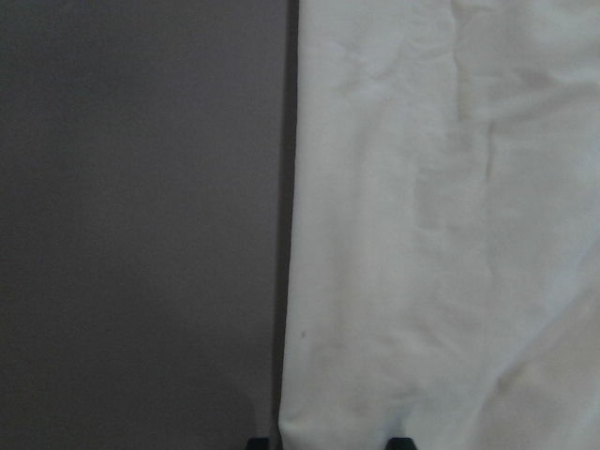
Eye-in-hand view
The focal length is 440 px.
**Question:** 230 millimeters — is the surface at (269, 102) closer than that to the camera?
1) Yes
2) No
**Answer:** 1) Yes

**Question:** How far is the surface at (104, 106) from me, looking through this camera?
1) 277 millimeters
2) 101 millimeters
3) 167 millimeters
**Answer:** 3) 167 millimeters

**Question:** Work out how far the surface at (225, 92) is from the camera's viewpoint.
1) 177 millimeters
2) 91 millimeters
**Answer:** 1) 177 millimeters

